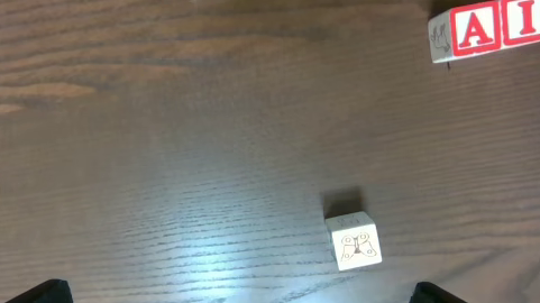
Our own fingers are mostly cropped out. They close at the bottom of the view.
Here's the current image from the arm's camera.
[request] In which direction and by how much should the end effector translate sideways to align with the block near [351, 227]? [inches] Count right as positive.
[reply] 3.1
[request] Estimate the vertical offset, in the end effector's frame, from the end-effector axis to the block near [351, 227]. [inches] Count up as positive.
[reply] -2.8
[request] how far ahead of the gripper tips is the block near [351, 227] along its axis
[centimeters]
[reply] 13.5
